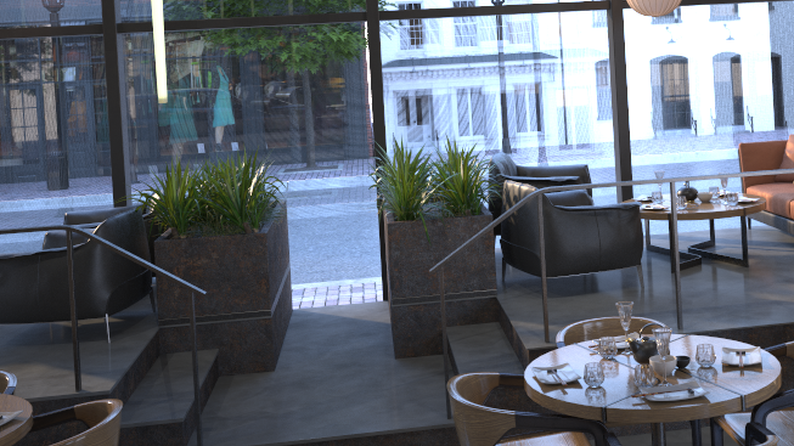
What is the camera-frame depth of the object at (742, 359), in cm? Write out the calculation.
Opposite edges: (721, 357), (761, 357)
Physical span across the view: about 17.3 cm
Apparent span = 761 - 721 = 40 px
Focal length: about 1080 px
Depth = focal length * physical span / apparent span = 1080 * 17.3 / 40 = 467.1 cm
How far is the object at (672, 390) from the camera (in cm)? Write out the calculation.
Opposite edges: (639, 396), (702, 387)
Physical span across the view: about 25.0 cm
Apparent span = sqrt((702 - 639)^2 + (396 - 387)^2) = 64 px
Depth = focal length * physical span / apparent span = 1080 * 25.0 / 64 = 421.9 cm
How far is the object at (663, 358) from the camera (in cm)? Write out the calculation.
Opposite edges: (658, 328), (666, 382)
Physical span across the view: about 22.3 cm
Apparent span = sqrt((666 - 658)^2 + (382 - 328)^2) = 55 px
Depth = focal length * physical span / apparent span = 1080 * 22.3 / 55 = 437.9 cm
